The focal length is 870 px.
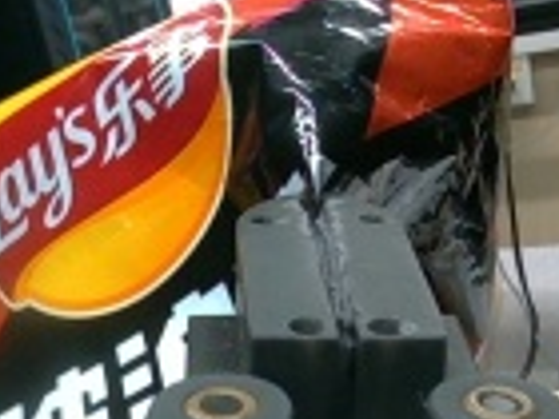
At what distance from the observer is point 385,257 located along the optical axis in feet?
0.327

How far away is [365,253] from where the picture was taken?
0.329ft

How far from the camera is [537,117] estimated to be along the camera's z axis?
149.1 cm

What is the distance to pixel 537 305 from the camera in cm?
211.7

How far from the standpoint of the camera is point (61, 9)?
1636 millimetres

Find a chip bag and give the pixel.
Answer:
(177, 285)

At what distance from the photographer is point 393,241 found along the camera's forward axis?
0.105m

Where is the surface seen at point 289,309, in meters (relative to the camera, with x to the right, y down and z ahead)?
(0.001, 0.010, 0.088)

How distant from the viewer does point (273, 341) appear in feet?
0.271

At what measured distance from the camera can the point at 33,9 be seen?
4.942 feet
